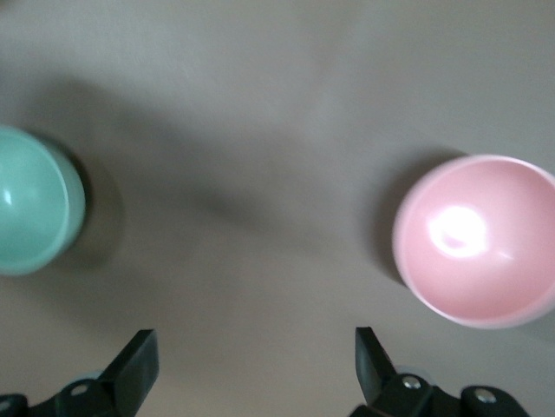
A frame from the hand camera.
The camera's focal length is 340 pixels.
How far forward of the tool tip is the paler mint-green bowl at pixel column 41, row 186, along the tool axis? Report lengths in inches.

The paler mint-green bowl at pixel column 41, row 186 is 7.2 in ahead.

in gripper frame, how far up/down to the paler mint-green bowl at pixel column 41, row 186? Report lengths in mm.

In the gripper frame, the vertical correction needed to align with the paler mint-green bowl at pixel column 41, row 186 is 63 mm up.

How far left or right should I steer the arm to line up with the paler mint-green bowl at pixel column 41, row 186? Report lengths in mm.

Looks like 229 mm to the left.

